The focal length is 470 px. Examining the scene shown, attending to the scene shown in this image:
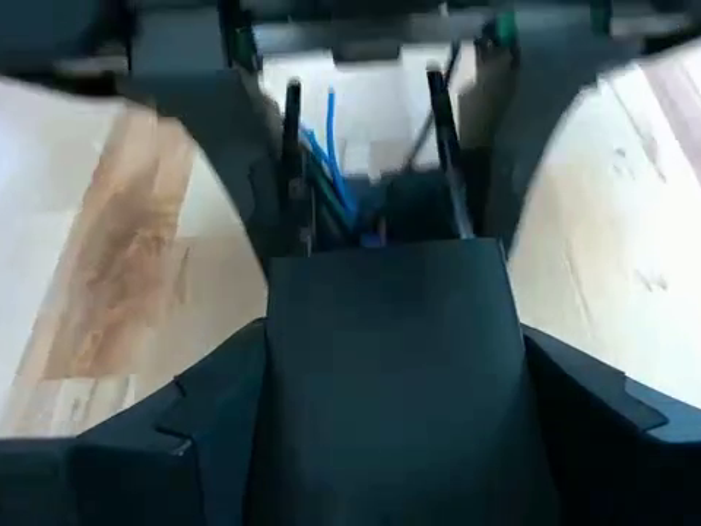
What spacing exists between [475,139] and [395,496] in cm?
8.7

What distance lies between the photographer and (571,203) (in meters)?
0.150

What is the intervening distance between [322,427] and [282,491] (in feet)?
0.042

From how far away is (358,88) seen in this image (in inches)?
7.74

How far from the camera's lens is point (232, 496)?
0.239 feet

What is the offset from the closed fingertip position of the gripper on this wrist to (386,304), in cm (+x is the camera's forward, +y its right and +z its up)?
(-1.1, -0.5, 0.9)

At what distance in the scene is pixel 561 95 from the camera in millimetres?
107

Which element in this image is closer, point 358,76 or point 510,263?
point 510,263

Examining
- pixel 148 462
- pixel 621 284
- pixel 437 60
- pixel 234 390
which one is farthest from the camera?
pixel 437 60

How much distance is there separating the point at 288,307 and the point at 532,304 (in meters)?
0.073

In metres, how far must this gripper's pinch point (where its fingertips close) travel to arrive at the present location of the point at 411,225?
0.033

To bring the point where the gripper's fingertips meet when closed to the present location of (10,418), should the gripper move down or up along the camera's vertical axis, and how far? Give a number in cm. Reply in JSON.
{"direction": "down", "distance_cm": 2.9}

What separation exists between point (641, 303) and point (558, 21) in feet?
0.258

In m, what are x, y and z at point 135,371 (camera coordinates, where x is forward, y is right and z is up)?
(0.146, -0.066, -0.033)

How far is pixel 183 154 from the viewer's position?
0.193m

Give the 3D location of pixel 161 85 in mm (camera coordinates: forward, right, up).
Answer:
(102, -41, 38)

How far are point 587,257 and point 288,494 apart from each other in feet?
0.352

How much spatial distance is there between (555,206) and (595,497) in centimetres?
10.3

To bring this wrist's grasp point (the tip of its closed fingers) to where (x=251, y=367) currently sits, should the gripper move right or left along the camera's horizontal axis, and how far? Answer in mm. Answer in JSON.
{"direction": "left", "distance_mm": 28}

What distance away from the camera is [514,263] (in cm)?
14.3

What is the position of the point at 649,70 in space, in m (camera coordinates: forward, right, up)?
(0.175, 0.112, 0.072)

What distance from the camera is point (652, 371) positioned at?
12.0 centimetres

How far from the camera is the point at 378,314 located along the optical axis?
0.319 feet

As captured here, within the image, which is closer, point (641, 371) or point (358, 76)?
point (641, 371)

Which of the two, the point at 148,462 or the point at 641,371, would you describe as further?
the point at 641,371

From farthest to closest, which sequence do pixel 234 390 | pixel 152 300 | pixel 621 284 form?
pixel 152 300
pixel 621 284
pixel 234 390

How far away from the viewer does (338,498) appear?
0.271 ft
